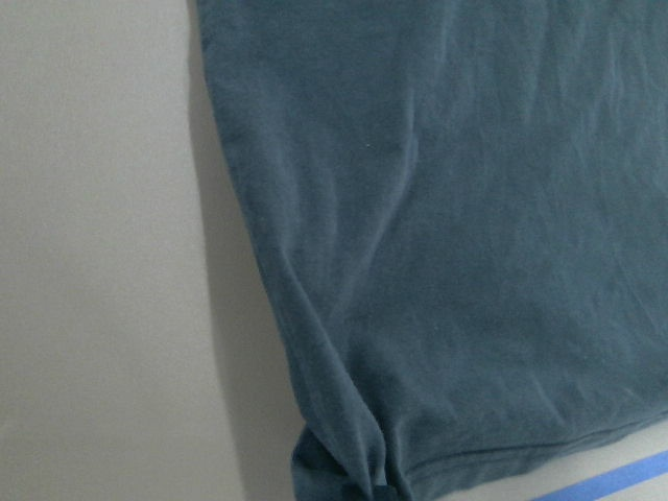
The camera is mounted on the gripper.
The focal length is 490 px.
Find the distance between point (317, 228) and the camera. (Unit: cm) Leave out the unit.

19.4

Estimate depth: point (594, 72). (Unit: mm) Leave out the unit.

266

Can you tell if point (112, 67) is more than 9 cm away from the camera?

yes

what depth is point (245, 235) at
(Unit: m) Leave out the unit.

0.187

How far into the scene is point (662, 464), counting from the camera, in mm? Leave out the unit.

251

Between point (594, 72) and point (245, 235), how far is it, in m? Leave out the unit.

0.215

